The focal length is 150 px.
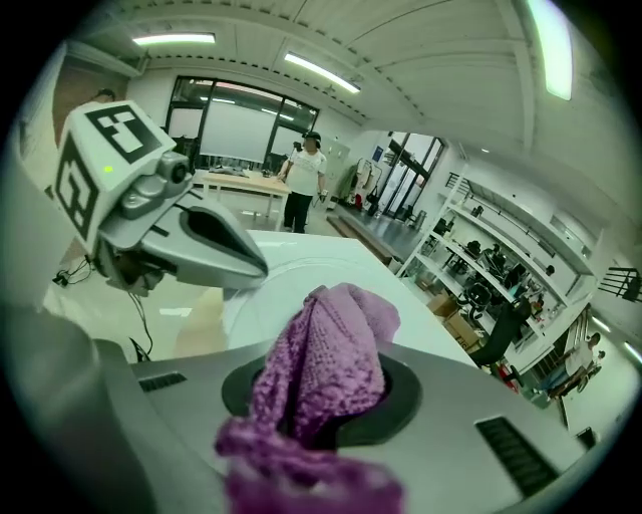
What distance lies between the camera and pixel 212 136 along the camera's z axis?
94.08 inches

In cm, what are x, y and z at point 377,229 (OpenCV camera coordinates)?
(144.5, -80.9, 399.0)

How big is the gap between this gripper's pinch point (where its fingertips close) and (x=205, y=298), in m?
0.445

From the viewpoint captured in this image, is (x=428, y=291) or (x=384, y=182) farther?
(x=384, y=182)

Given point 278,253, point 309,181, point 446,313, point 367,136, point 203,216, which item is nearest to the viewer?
point 203,216

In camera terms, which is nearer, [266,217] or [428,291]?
[428,291]

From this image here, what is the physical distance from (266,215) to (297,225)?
655 mm

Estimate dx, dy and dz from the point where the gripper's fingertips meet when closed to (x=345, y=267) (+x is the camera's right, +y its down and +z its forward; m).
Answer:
(0.041, -0.038, 0.144)

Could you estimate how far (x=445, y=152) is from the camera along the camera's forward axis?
475.8 centimetres

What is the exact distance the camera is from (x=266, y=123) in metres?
2.736

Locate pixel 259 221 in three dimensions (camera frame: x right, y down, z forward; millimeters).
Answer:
(-1155, -658, 2488)

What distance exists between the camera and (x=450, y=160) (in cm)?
500.1

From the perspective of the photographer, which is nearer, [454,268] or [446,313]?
[446,313]

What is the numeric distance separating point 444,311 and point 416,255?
826mm

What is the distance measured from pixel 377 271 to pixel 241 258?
238mm

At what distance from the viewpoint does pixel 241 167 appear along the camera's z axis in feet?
10.454

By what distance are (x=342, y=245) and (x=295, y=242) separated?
0.354 feet

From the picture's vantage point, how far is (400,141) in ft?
13.403

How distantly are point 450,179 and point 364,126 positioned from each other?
217.95 inches

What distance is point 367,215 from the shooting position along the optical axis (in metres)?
4.822

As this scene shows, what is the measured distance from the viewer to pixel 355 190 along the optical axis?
419.1 cm

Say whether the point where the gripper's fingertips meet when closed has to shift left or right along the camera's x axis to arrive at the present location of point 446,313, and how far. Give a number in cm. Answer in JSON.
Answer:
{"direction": "right", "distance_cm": 157.3}

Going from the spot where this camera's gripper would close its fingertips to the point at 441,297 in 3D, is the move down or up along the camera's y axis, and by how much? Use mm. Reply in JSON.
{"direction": "down", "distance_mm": 418}

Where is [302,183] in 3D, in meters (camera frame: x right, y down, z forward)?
(-0.329, -1.098, 2.046)

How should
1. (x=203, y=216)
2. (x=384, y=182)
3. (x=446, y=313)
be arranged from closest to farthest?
(x=203, y=216) < (x=446, y=313) < (x=384, y=182)

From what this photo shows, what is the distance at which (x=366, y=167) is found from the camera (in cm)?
382.5

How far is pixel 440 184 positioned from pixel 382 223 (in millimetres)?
4413
